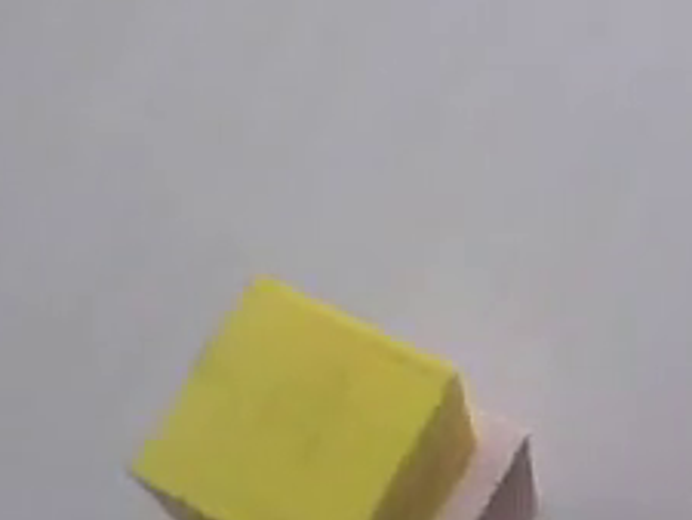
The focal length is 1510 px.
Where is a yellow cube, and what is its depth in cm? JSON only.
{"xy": [312, 444], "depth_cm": 35.9}
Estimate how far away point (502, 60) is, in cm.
55.2
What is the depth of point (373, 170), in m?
0.541
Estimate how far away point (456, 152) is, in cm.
54.1
